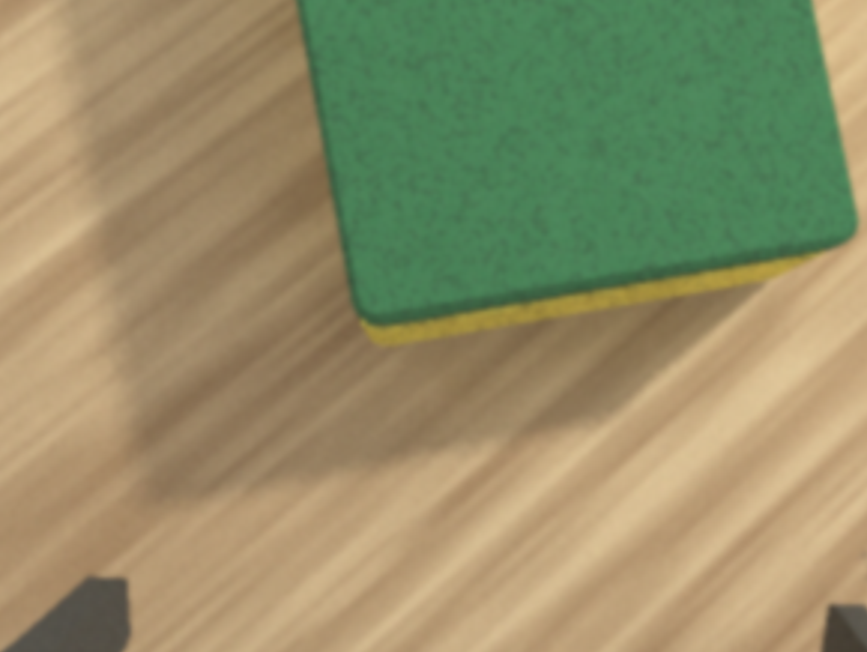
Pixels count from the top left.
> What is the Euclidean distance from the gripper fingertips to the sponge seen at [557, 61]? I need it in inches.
2.7
